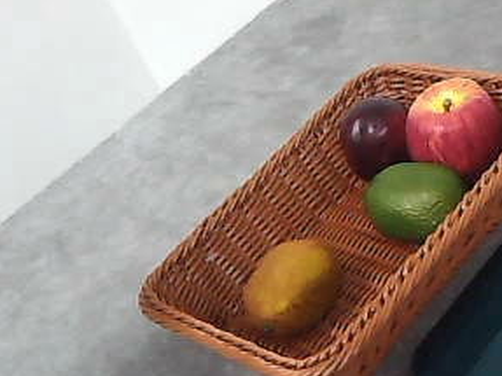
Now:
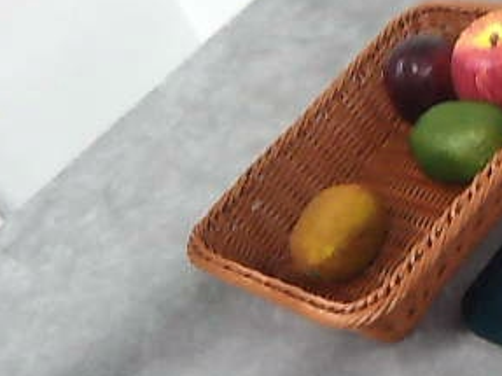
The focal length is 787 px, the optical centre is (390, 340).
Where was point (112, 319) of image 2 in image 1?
[59, 367]
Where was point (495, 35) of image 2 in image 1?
[448, 101]
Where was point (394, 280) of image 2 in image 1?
[347, 337]
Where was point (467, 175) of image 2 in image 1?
[421, 235]
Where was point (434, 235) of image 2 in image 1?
[387, 292]
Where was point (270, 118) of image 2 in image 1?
[227, 169]
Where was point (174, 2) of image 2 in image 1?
[134, 48]
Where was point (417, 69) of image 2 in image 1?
[372, 129]
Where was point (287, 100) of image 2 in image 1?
[244, 152]
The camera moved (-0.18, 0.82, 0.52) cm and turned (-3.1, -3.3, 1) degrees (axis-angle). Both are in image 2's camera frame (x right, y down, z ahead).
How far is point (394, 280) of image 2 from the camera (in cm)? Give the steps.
Same point in image 1: (347, 337)
Lens distortion: small
With the camera's turn undone = (347, 337) rotated by (3.1, 3.3, -1) degrees = (392, 295)
Shift in y = 295 - 280 = 15 px
Pixels from centre = 295 - 340 = -45 px
Depth = (focal length * move down - pixels from centre * move ahead) / shift = (787 * 0.82 - (-45) * 0.52) / 15 = (645.34 - (-23.4)) / 15 = 668.74 / 15 = 44.6 cm
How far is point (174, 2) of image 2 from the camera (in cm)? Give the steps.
Same point in image 1: (134, 48)
Lens distortion: small
With the camera's turn undone = (134, 48) rotated by (3.1, 3.3, -1) degrees = (173, 8)
Shift in y = 8 - 2 = 6 px, too small to triangulate
Depth by eye: about 150.8 cm
